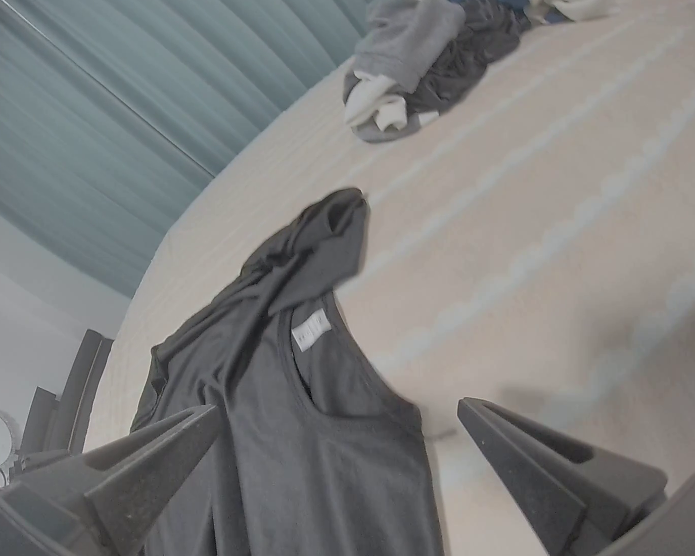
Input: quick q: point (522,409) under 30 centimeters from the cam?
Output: Yep.
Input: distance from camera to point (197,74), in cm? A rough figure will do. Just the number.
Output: 104
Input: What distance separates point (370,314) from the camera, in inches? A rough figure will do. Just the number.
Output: 7
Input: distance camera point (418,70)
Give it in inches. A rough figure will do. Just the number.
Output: 9
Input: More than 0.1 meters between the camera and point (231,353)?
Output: Yep.
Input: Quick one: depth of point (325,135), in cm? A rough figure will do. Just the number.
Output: 47
